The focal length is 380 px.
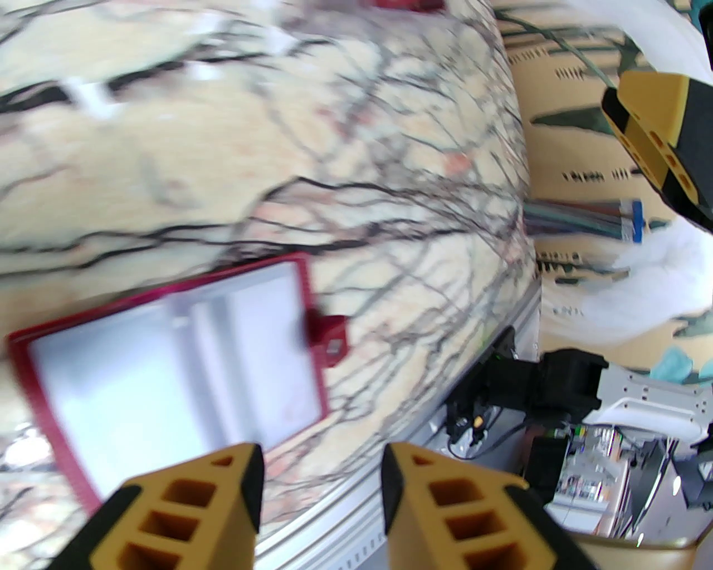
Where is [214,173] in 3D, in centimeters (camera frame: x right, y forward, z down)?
(-5.0, 16.4, -4.7)

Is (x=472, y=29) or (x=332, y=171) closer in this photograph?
(x=332, y=171)

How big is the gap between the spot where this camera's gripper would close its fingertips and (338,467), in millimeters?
173

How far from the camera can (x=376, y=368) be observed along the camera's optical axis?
0.257 meters

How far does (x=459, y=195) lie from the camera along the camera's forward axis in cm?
33.7

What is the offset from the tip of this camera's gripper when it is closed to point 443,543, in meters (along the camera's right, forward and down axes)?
(0.025, -0.046, -0.001)

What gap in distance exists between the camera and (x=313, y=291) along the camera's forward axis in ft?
0.693

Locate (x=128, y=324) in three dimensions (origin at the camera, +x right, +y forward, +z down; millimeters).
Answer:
(-77, 131, 20)

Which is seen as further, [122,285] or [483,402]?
[483,402]

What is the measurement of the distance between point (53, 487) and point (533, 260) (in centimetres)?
67.4

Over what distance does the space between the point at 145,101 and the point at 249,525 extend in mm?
161

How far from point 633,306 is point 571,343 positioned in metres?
0.157

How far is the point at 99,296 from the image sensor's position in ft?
0.427

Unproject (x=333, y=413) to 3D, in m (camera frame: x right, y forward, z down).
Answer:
(0.007, 0.230, 0.090)

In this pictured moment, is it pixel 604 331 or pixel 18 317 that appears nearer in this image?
pixel 18 317

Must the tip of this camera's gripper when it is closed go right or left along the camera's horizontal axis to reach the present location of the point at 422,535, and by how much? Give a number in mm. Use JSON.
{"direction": "right", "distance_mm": 23}

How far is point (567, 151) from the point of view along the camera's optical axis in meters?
0.515

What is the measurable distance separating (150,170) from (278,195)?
0.070 meters

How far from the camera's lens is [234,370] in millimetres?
166

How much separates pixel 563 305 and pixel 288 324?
63.1cm

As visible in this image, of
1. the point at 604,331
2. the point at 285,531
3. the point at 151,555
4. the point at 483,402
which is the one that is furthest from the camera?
the point at 604,331

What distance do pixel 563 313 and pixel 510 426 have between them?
0.242 metres

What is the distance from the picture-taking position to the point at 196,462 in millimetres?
74

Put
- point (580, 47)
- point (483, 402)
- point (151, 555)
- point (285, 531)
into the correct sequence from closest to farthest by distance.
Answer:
1. point (151, 555)
2. point (285, 531)
3. point (483, 402)
4. point (580, 47)

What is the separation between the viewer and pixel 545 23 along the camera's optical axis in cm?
44.9

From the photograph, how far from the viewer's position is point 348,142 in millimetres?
224

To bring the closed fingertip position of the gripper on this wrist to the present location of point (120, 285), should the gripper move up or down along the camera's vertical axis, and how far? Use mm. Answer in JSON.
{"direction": "up", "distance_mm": 41}
